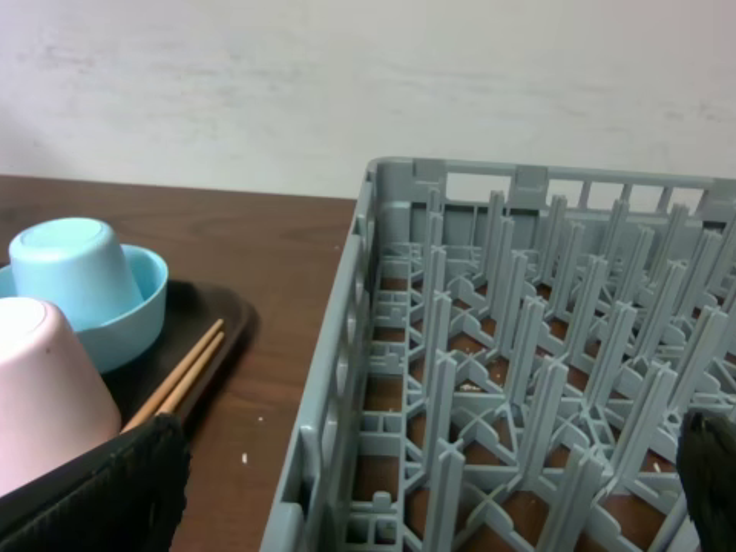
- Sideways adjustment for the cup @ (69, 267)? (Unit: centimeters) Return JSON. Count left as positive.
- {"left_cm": 21.0}
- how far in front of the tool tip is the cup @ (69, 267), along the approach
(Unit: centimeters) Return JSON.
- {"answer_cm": 19.4}
